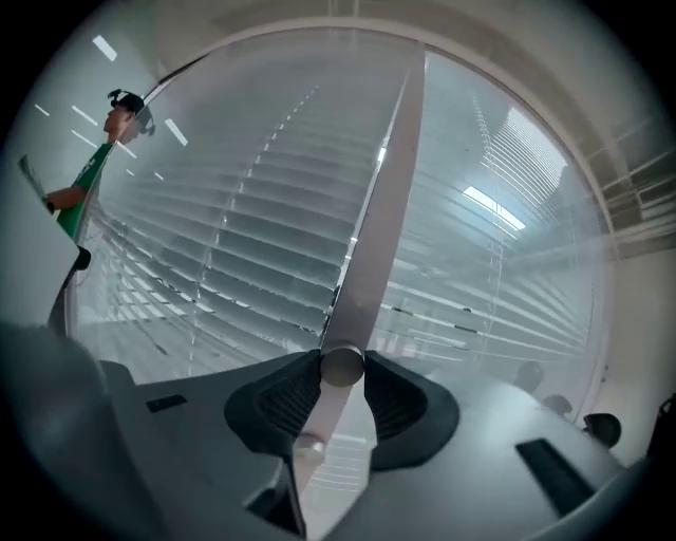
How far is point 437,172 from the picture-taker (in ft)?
0.50

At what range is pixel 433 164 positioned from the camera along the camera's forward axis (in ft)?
0.50

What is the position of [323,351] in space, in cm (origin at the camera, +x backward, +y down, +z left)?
(-10.3, 5.5, 1.2)

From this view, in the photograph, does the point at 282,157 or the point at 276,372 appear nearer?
the point at 276,372

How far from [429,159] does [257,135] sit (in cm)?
21.6

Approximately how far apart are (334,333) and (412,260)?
3.95 inches

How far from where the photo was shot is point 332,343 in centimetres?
10.8

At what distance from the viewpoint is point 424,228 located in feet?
0.49

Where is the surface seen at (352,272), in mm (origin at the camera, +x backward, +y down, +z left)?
(-119, 1, -8)

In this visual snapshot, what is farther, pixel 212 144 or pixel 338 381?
pixel 212 144

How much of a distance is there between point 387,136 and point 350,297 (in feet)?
0.63

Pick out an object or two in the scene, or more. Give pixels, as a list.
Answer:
- blinds (244, 254)
- pale tilt wand (341, 273)

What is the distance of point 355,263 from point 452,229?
4.74 inches

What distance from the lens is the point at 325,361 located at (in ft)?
0.33

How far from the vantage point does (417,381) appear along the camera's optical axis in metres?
0.06

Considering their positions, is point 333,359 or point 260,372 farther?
point 333,359

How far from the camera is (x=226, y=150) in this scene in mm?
155

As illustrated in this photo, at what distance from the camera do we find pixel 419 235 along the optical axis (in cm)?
14.9
